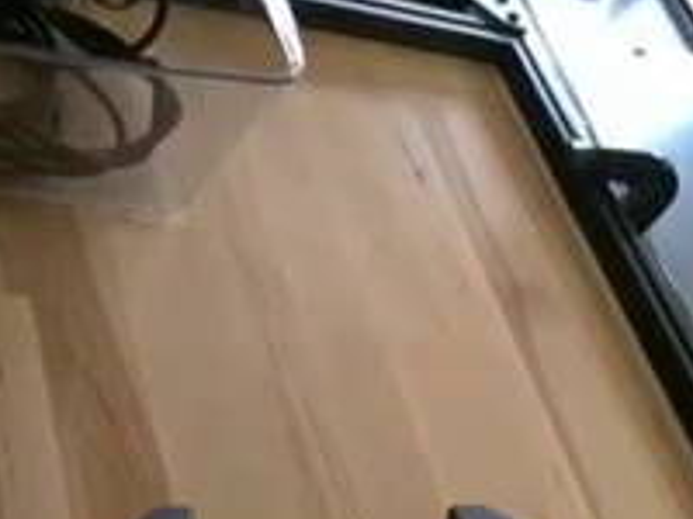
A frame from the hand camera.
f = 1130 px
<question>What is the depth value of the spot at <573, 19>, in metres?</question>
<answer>2.96 metres.</answer>
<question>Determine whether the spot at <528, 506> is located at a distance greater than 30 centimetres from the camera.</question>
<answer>Yes.</answer>
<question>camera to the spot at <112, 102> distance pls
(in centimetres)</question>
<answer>47 centimetres.</answer>
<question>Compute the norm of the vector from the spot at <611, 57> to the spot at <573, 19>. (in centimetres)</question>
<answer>14 centimetres.</answer>
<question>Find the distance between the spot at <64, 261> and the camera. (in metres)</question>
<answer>0.49 metres.</answer>
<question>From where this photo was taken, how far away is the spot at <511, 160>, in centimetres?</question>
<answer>72 centimetres.</answer>
